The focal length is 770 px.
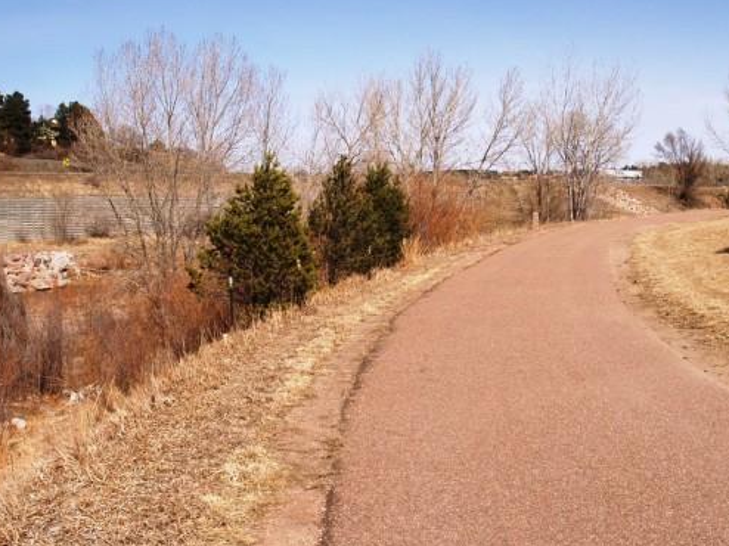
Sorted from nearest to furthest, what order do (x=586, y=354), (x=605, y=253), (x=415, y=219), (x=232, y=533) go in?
(x=232, y=533), (x=586, y=354), (x=605, y=253), (x=415, y=219)

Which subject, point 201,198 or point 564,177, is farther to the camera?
point 564,177

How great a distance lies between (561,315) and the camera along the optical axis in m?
11.5

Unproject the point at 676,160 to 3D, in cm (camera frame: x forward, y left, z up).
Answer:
(6984, -2733, 990)

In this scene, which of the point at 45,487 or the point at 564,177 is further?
the point at 564,177

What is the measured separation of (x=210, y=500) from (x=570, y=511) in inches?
86.7

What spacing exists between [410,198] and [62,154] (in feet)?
193

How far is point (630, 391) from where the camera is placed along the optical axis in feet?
24.2

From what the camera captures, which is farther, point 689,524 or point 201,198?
point 201,198

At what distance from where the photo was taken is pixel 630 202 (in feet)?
221

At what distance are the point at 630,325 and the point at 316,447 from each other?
6414 mm

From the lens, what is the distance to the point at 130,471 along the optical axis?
18.1ft

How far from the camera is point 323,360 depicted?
9113mm

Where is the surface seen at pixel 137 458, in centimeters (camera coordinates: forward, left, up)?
(581, 175, -143)

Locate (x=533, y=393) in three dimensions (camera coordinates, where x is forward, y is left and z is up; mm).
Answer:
(7299, -1571, -1126)

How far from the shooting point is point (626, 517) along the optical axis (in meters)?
4.56

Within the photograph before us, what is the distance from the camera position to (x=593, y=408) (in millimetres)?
6821

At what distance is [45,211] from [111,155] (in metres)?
15.5

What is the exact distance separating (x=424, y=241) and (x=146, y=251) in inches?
383

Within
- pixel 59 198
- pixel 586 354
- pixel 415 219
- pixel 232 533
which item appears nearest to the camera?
pixel 232 533

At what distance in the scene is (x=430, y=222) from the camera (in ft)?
82.8

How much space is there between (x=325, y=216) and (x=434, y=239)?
7856 mm

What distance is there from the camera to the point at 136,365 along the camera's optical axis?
1301 cm
